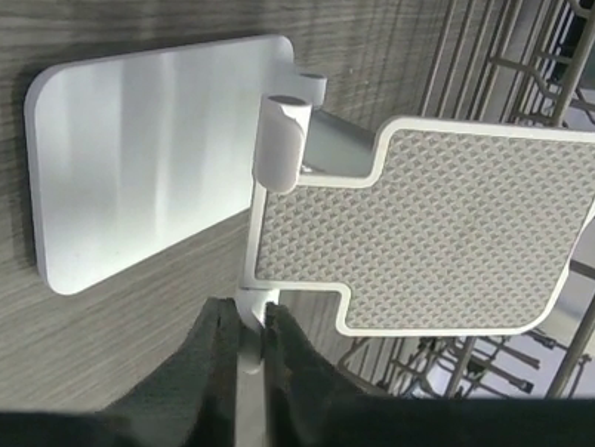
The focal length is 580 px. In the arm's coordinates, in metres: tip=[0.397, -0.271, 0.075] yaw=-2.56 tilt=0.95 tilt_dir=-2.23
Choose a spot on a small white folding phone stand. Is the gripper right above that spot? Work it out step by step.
Small white folding phone stand: pixel (440, 225)
Where the gripper would land: (108, 236)
Error right in the picture ≈ 0.042 m
Error up in the picture ≈ 0.015 m
Picture right, in the arm's axes = (cos(yaw), sin(yaw)) = (cos(-2.56), sin(-2.56)) = (-0.836, -0.549)
Picture up, in the arm's axes = (-sin(yaw), cos(yaw)) = (0.549, -0.836)
Move = error right × picture right + error up × picture up = 0.042 × (-0.836, -0.549) + 0.015 × (0.549, -0.836) = (-0.027, -0.036) m
New position = tip + move = (0.397, -0.271) + (-0.027, -0.036) = (0.370, -0.307) m
Length of the move = √((-0.027)² + (-0.036)²) = 0.045 m
Lined up (within 0.02 m)? 0.045 ≥ 0.02, so no
